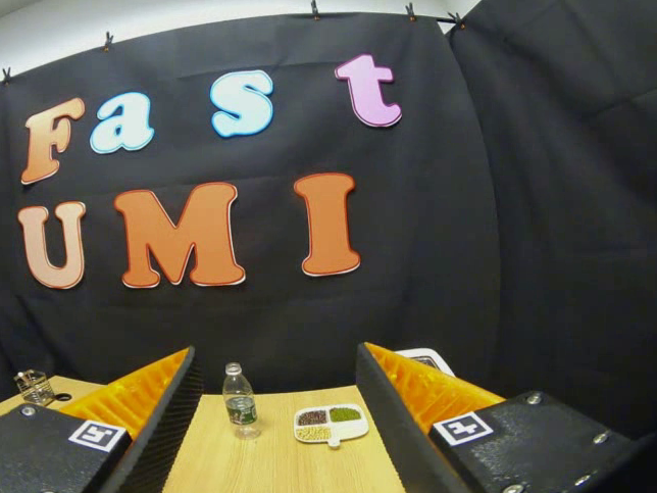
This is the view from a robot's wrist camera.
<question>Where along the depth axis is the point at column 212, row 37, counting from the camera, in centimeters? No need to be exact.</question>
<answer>Approx. 86 centimeters</answer>
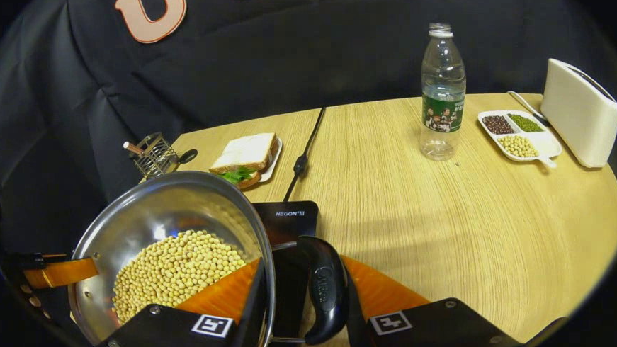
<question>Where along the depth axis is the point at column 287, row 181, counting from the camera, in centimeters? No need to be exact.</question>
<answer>Approx. 36 centimeters</answer>
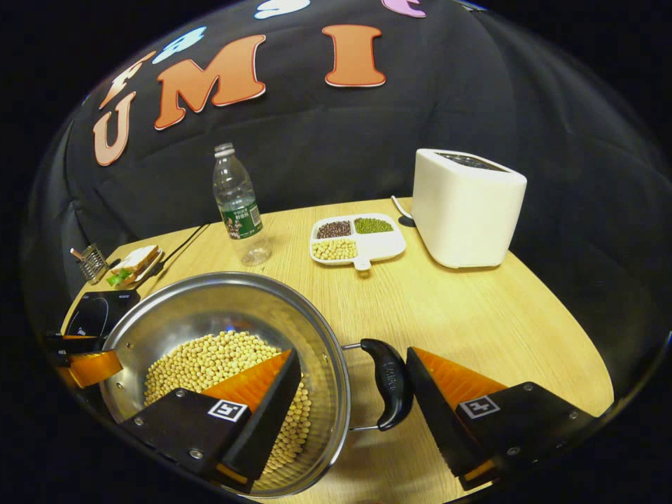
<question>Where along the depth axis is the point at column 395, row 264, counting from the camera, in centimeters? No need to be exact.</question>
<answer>Approx. 31 centimeters</answer>
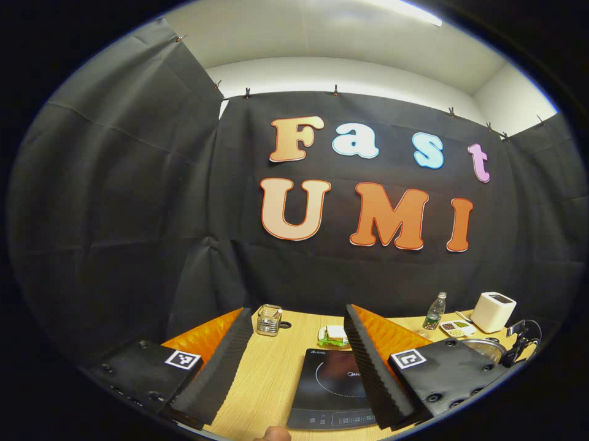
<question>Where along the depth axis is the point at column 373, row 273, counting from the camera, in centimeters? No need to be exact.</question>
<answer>Approx. 81 centimeters</answer>
